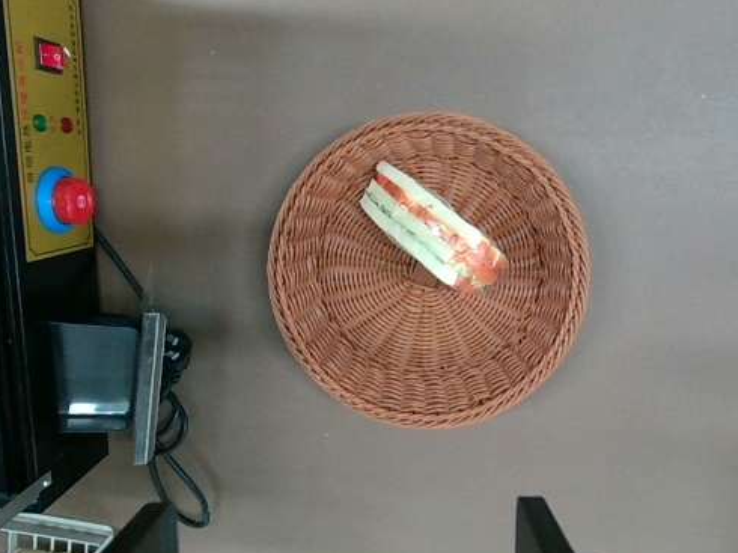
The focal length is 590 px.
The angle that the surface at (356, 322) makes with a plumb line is 87 degrees.
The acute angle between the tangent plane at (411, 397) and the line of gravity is 40 degrees.
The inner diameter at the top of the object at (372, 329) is 27 cm.
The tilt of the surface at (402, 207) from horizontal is 47 degrees.
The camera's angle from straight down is 13 degrees.
